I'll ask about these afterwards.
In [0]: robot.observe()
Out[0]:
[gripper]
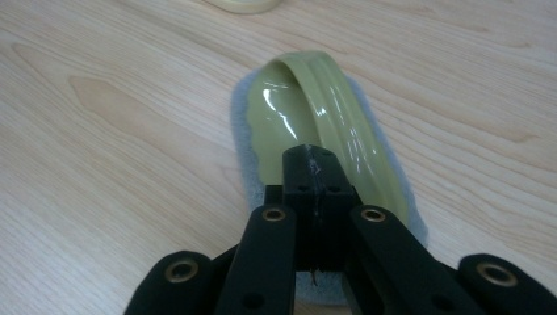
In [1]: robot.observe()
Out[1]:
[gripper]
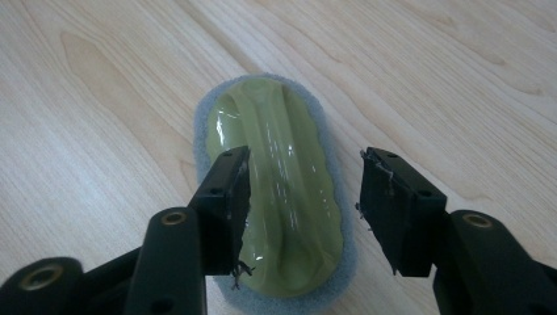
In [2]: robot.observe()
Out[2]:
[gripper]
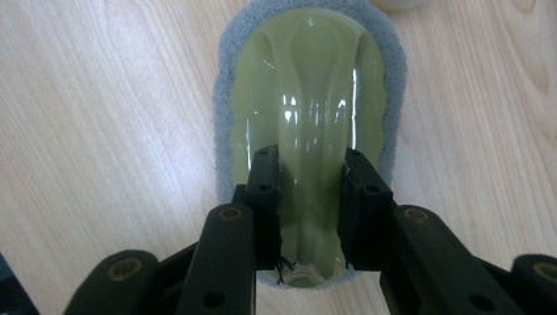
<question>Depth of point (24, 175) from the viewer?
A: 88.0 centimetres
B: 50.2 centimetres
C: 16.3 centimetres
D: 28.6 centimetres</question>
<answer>C</answer>
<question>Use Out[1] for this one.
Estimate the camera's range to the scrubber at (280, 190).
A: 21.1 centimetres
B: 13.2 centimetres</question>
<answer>B</answer>
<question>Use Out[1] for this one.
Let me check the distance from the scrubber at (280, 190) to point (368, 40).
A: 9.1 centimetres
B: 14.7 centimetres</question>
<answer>B</answer>
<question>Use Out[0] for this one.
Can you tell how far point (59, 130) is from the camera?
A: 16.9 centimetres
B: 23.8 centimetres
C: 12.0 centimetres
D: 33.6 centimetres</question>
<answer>A</answer>
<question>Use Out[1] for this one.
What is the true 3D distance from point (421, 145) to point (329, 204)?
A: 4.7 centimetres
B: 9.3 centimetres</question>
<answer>B</answer>
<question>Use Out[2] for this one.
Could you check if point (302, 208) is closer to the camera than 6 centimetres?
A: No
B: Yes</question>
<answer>A</answer>
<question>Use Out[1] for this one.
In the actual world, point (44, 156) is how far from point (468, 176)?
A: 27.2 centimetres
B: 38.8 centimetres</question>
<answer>A</answer>
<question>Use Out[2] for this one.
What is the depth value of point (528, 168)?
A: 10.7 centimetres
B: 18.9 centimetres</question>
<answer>B</answer>
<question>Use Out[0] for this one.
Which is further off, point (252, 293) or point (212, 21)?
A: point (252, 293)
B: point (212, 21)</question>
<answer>B</answer>
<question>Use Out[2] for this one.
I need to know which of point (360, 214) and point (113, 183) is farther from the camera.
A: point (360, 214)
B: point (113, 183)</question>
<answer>B</answer>
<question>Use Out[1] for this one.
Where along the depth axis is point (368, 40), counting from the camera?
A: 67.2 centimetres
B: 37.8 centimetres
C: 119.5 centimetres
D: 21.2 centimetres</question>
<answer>D</answer>
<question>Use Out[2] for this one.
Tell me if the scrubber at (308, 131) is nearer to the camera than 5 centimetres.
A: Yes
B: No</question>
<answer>B</answer>
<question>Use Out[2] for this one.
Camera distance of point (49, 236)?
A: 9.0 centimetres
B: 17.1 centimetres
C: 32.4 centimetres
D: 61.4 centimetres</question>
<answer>B</answer>
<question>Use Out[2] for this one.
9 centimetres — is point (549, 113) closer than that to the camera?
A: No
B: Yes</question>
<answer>A</answer>
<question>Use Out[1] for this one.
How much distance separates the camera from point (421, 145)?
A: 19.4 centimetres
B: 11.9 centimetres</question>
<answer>A</answer>
